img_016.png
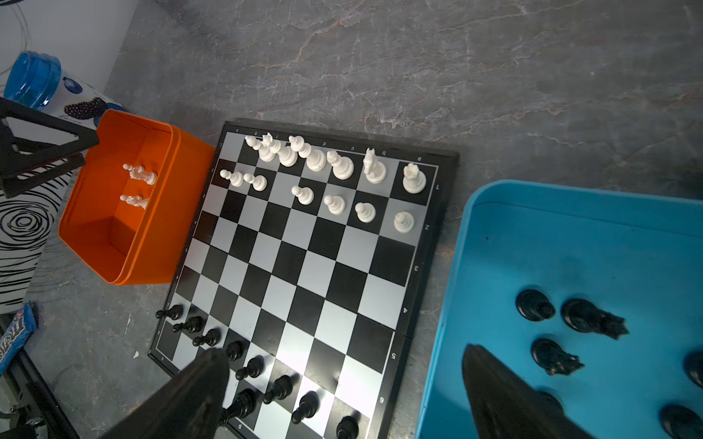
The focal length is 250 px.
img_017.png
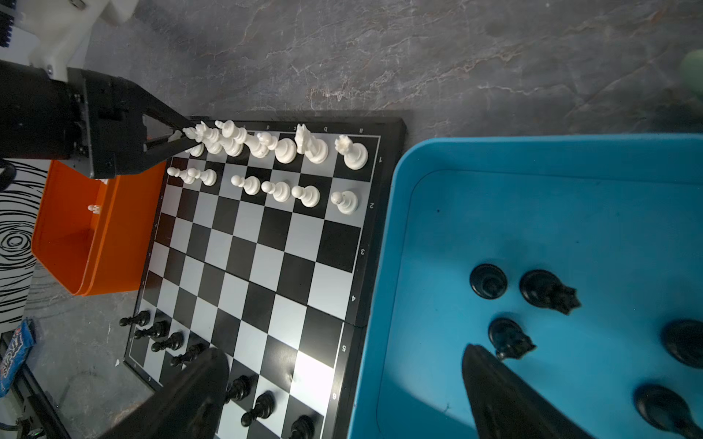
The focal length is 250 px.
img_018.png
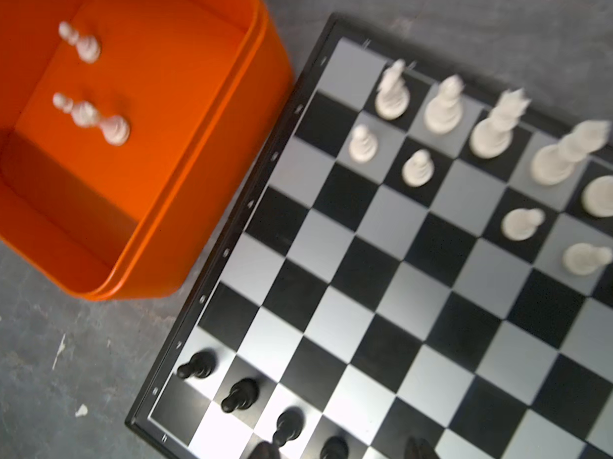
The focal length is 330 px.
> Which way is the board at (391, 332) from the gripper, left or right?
right
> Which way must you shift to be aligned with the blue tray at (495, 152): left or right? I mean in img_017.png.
right
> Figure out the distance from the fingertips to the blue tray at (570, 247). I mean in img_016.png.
17.7 cm
